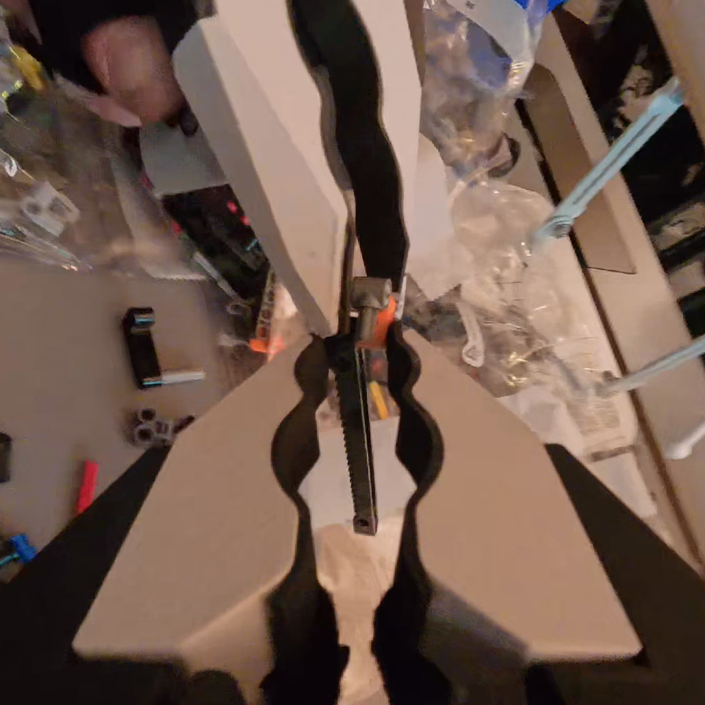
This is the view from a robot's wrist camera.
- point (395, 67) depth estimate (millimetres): 148
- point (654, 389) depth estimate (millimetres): 484
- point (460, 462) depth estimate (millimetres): 89
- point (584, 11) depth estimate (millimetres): 2313
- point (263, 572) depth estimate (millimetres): 70
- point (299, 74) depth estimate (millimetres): 120
